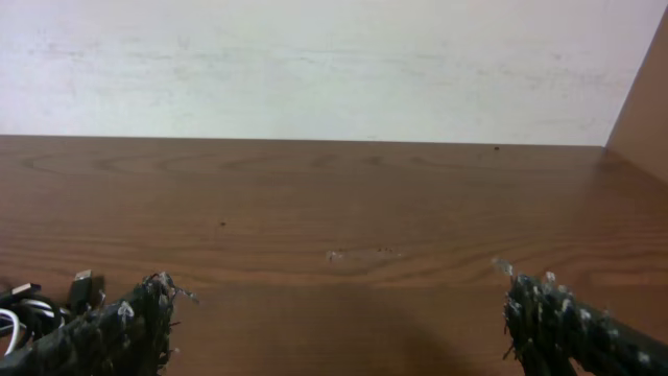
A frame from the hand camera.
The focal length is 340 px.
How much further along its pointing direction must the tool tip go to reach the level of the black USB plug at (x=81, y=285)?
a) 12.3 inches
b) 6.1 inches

b) 6.1 inches

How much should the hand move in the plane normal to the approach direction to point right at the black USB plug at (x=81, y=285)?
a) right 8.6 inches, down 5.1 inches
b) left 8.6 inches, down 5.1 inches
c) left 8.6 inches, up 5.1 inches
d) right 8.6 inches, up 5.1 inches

b) left 8.6 inches, down 5.1 inches

